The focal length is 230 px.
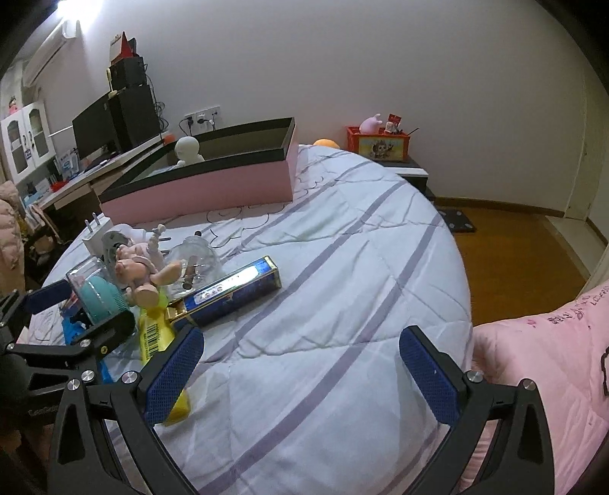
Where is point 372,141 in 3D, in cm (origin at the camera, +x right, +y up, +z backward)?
(37.5, 61.9, -106.4)

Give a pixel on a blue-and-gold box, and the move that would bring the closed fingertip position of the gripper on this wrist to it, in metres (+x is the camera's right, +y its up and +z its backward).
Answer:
[232, 293], offset (-0.042, 0.016, -0.011)

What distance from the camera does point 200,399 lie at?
10.0 cm

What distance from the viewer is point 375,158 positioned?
112.3cm

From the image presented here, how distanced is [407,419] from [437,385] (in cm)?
3.1

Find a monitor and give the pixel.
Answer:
(95, 130)

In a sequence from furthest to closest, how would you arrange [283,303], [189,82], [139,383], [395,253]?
[189,82] > [395,253] > [283,303] > [139,383]

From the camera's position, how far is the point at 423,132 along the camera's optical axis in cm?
117.2

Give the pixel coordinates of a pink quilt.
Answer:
(552,362)

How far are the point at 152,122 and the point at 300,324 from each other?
1.53 meters

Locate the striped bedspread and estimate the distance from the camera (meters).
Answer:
(343, 267), 0.162 meters

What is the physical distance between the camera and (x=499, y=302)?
849mm

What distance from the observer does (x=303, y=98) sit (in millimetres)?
1097

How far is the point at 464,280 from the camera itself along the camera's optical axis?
0.14 m

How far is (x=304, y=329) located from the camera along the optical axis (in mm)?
129

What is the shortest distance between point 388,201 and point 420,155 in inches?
55.69

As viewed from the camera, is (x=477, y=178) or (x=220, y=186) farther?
(x=477, y=178)

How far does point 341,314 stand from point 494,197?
2.11 metres

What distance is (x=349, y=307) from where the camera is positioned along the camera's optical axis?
13.5 cm

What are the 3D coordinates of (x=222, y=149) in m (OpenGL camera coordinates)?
(-0.152, 0.219, -0.405)

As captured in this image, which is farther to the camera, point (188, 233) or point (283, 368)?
point (188, 233)
